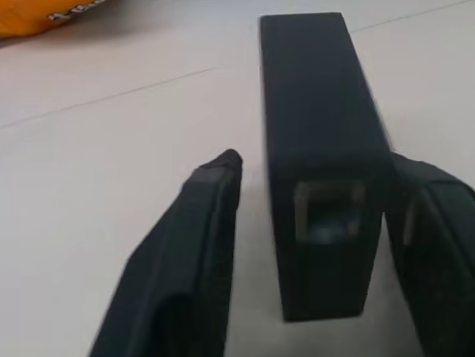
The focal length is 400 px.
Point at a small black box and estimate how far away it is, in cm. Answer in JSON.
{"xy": [318, 142], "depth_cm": 7.7}
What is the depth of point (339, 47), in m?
0.101
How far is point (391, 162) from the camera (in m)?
0.075
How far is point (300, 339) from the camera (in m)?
0.086
